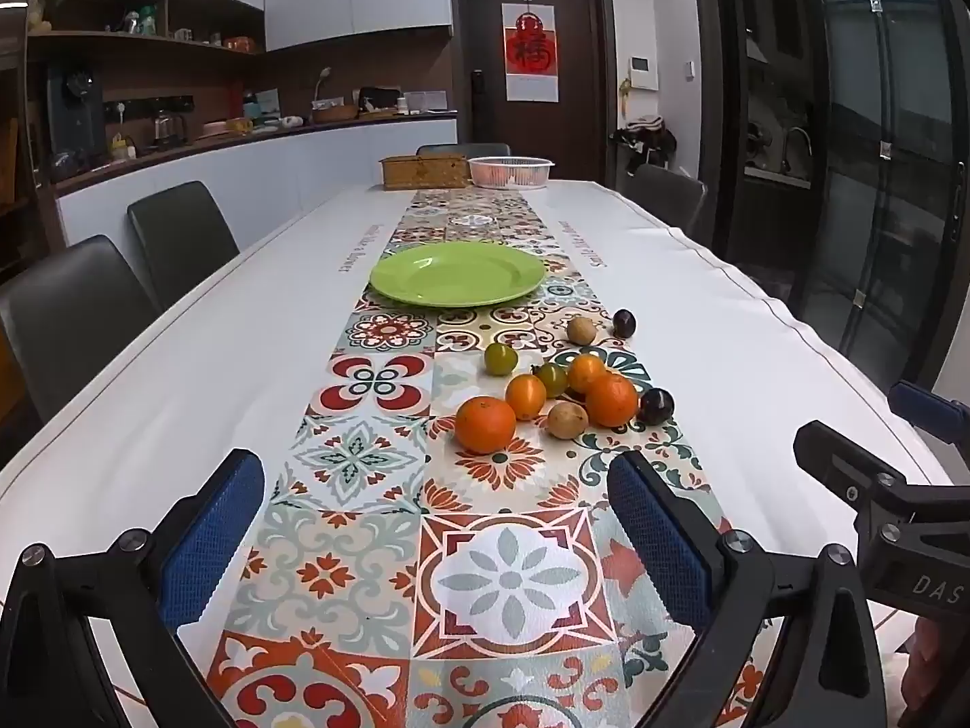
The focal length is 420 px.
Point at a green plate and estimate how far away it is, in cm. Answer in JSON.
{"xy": [457, 273], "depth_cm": 55.8}
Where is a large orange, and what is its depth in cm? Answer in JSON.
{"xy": [483, 419], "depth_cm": 26.5}
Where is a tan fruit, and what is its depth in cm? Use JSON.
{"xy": [566, 419], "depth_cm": 26.9}
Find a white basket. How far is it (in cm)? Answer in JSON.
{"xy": [502, 171], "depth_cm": 115.8}
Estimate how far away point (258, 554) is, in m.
0.20
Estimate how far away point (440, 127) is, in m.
2.01
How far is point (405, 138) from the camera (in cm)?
203.9
